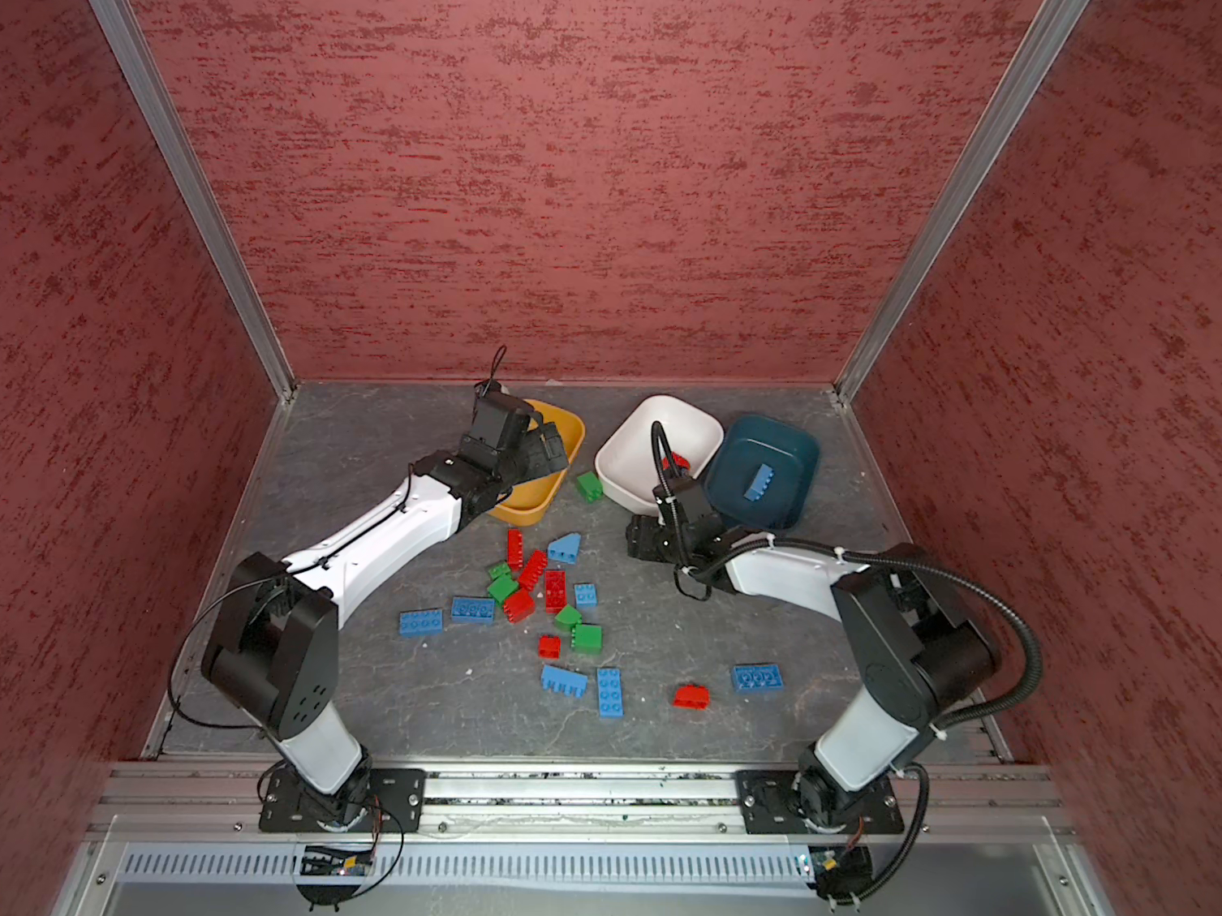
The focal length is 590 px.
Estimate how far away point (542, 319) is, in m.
1.14
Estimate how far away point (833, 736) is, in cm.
63.2
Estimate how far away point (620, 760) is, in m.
0.80
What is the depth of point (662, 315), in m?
1.12
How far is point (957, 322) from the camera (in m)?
0.95
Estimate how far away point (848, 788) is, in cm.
63.3
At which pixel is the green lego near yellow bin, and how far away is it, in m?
(589, 485), 1.051 m
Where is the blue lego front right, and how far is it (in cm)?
(747, 678), 84.4 cm
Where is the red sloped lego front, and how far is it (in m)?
(696, 697), 0.837 m
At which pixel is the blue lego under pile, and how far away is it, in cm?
(466, 609), 91.2 cm
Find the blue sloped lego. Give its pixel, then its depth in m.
(566, 549), 0.970 m
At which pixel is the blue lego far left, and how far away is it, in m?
(412, 622), 0.901 m
